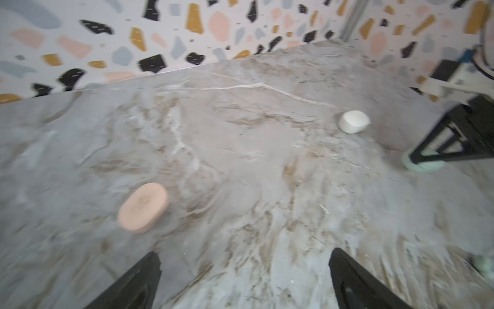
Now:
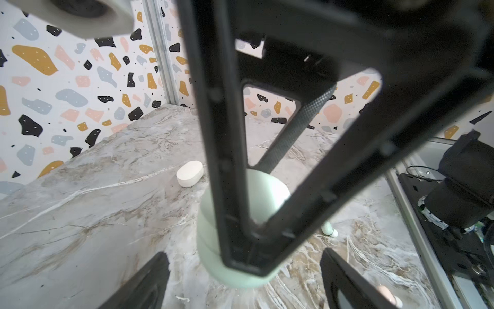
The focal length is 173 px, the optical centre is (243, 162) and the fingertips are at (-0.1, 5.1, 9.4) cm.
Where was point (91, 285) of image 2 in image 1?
[267, 154]
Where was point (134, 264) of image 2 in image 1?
[294, 161]
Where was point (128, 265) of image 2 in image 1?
[290, 158]
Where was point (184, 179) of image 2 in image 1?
[351, 124]
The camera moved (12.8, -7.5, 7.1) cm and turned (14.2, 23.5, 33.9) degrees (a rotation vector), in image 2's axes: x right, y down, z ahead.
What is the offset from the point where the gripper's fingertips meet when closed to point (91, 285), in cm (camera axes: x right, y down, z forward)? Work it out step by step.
Match in image 1: (267, 154)
Lens distortion: small
Without the rotation = (267, 154) rotated by (-14.2, -23.5, -33.9) degrees = (202, 205)
Shift in x = 202 − 91 = 111 px
Pixels from centre = 202 − 243 = -41 px
Depth = (focal length × move right − pixels from centre × move ahead) / shift = (173 × 12.8 − (-41) × 7.1) / 111 = (2214.4 − (-291.1)) / 111 = 2505.5 / 111 = 22.6 cm
Right of the camera ≈ -20.1 cm
Down from the camera ≈ 15.1 cm
From the fingertips = (right, down, depth) − fingertips = (-20.1, 15.1, 22.6) − (-0.1, 5.1, 9.4) = (-20.0, 10.0, 13.2) cm
Would closing now pinch that exact spot? no
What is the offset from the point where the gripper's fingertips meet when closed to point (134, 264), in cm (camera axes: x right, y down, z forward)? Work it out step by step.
Match in image 1: (294, 161)
Lens distortion: small
Without the rotation = (294, 161) rotated by (-14.2, -23.5, -33.9) degrees = (229, 194)
Shift in x = 229 − 134 = 95 px
Pixels from centre = 229 − 243 = -14 px
Depth = (focal length × move right − pixels from centre × move ahead) / shift = (173 × 12.8 − (-14) × 7.1) / 95 = (2214.4 − (-99.4)) / 95 = 2313.8 / 95 = 24.4 cm
Right of the camera ≈ -15.5 cm
Down from the camera ≈ 13.4 cm
From the fingertips = (right, down, depth) − fingertips = (-15.5, 13.4, 24.4) − (-0.1, 5.1, 9.4) = (-15.4, 8.3, 15.0) cm
Would closing now pinch that exact spot? no
